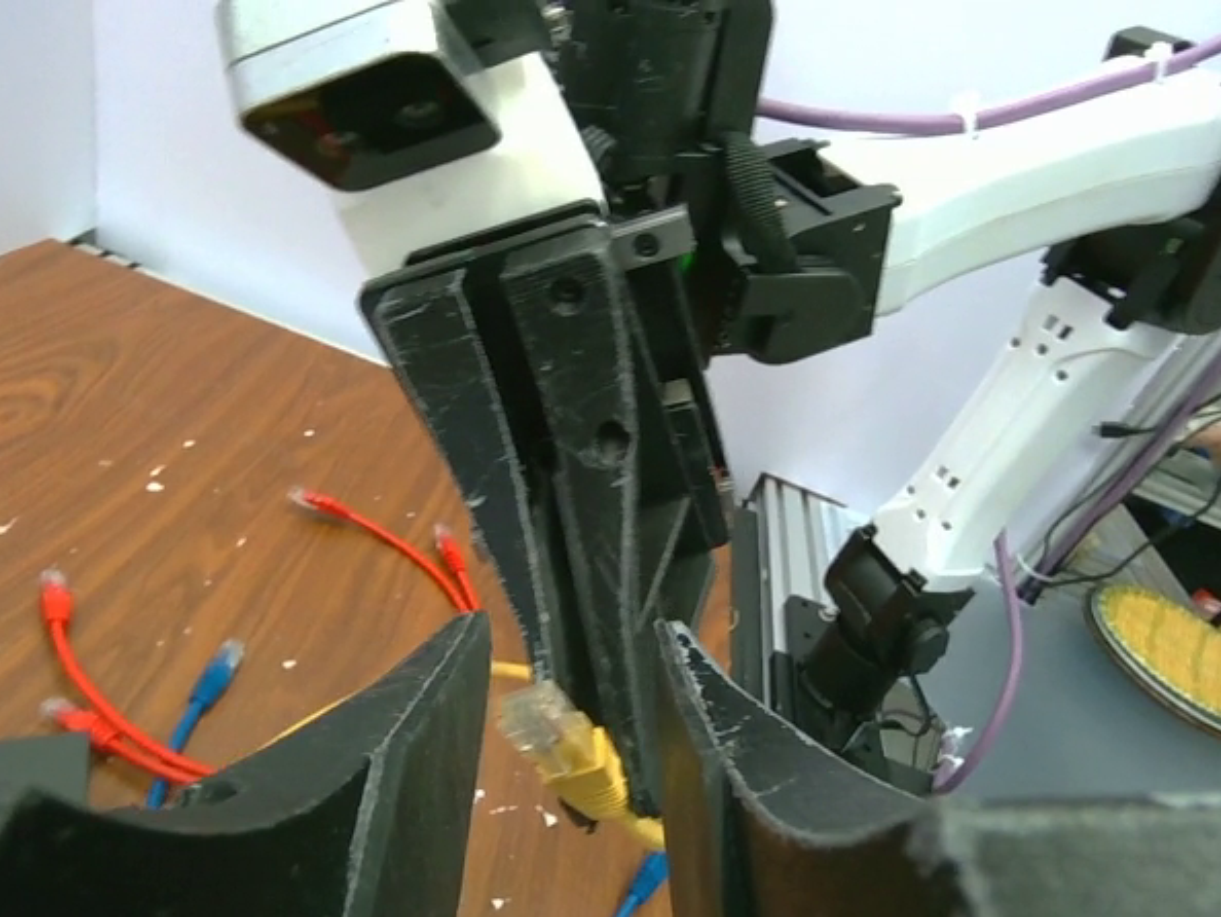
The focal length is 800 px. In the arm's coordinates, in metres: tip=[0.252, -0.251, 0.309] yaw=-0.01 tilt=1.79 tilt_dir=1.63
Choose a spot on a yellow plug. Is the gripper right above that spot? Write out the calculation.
Yellow plug: pixel (574, 755)
Spot straight below the gripper: (549, 680)
Gap right in the picture ~ 0.008 m
Gap up in the picture ~ -0.010 m
Picture right, in the arm's axes = (cos(yaw), sin(yaw)) = (cos(-0.01), sin(-0.01)) = (1.000, -0.010)
Picture up, in the arm's axes = (-sin(yaw), cos(yaw)) = (0.010, 1.000)
Move = gap right * picture right + gap up * picture up = 0.008 * (1.000, -0.010) + (-0.010) * (0.010, 1.000) = (0.008, -0.010) m
New position = tip + move = (0.252, -0.251) + (0.008, -0.010) = (0.260, -0.261) m
Distance to move = sqrt(0.008**2 + (-0.010)**2) = 0.013 m
Lined up (within 0.02 m)? 0.013 < 0.02, so yes
